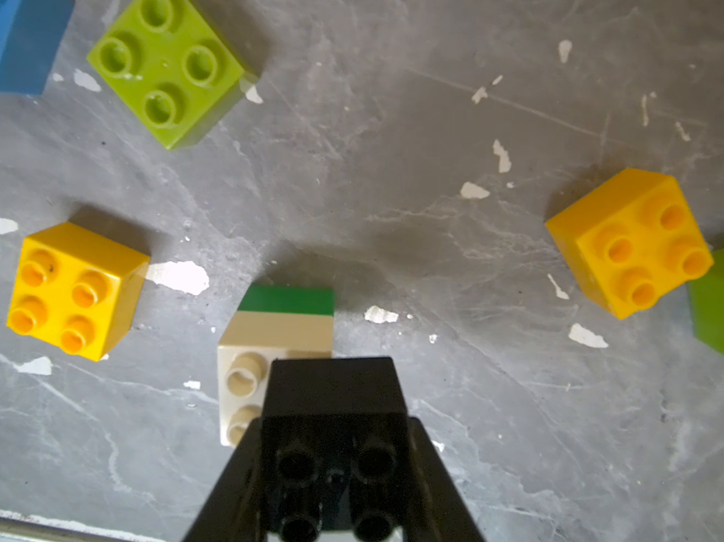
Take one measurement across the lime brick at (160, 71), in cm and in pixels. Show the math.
Real size ≈ 3.1 cm
Endpoints: (125, 103), (211, 27)
Size in pixels = √((211 - 125)² + (103 - 27)²) = 115 px
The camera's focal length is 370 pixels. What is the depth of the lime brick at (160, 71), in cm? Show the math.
Depth = focal length × real size / size in pixels = 370 × 3.1 / 115 = 10.0 cm
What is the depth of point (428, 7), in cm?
11.7
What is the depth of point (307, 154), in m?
0.13
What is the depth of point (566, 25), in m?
0.12
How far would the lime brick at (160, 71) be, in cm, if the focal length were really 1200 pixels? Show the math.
Depth = focal length × real size / size in pixels = 1200 × 3.1 / 115 = 32.3 cm
